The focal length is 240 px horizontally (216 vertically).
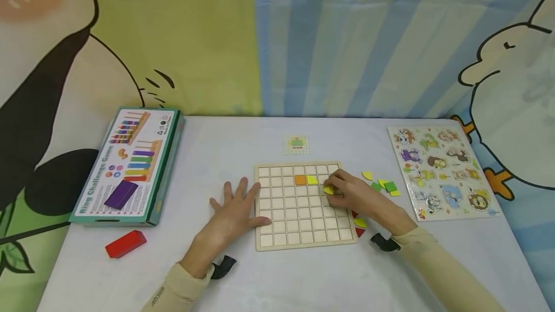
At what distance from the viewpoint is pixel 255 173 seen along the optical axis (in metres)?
0.58

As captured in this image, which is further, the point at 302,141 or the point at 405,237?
the point at 302,141

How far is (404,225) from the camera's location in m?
0.42

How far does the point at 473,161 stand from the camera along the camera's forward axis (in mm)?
622

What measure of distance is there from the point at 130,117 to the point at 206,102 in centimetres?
18.4

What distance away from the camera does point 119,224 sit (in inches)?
19.17

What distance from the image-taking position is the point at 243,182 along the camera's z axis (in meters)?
0.56

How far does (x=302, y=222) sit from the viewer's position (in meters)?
0.53

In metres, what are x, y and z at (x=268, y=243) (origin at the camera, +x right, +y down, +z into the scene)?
(-0.019, 0.208, 0.503)

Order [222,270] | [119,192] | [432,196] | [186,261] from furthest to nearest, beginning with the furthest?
[432,196] > [119,192] > [222,270] > [186,261]

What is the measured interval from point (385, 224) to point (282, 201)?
228mm

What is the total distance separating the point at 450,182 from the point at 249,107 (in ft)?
1.89

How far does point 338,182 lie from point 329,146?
163mm

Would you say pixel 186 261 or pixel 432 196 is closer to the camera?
pixel 186 261

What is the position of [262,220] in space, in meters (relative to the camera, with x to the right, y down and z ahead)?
(-0.031, 0.157, 0.513)

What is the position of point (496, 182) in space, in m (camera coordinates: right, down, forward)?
(0.586, 0.079, 0.589)

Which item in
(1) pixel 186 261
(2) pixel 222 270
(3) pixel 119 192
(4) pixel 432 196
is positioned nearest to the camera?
(1) pixel 186 261

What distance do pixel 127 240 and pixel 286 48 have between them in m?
0.53

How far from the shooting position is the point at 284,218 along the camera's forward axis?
0.53m

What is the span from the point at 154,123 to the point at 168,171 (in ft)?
0.45

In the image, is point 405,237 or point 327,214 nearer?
point 405,237

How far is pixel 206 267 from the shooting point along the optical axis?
39.4cm

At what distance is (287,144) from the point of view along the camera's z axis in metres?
0.63
